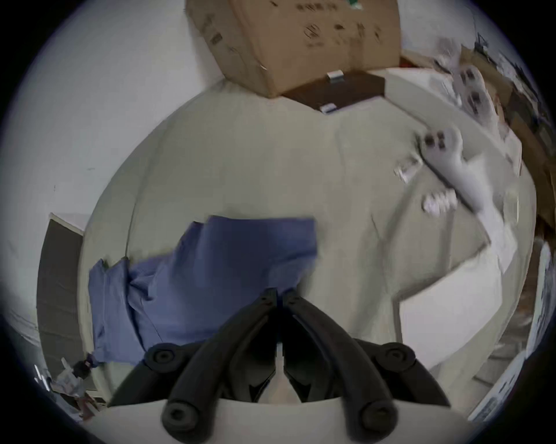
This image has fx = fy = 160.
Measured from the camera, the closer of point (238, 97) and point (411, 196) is point (411, 196).
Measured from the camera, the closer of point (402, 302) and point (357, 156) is point (402, 302).
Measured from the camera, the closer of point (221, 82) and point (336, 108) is point (336, 108).
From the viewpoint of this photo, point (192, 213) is 213mm away.
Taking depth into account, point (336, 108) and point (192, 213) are 289mm apart.
